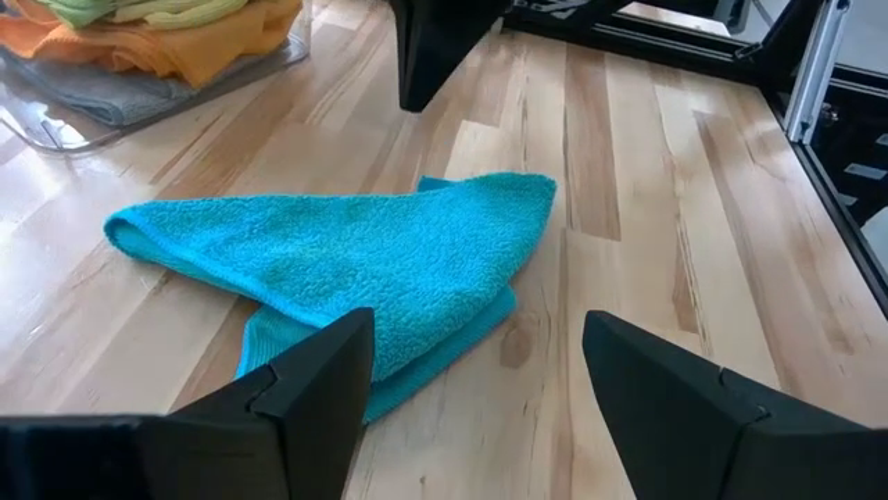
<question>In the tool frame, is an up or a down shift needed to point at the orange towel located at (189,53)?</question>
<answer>up</answer>
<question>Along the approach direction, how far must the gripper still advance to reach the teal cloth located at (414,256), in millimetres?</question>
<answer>about 132mm</answer>
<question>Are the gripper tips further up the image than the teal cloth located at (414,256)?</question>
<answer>no</answer>
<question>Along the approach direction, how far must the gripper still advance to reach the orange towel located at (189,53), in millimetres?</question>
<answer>about 252mm</answer>
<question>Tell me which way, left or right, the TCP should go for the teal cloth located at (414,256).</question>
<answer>left</answer>
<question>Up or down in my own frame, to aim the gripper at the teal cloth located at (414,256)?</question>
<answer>down</answer>
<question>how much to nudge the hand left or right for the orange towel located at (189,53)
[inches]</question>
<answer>7.7in to the left</answer>
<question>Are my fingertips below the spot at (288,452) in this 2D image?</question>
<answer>no</answer>
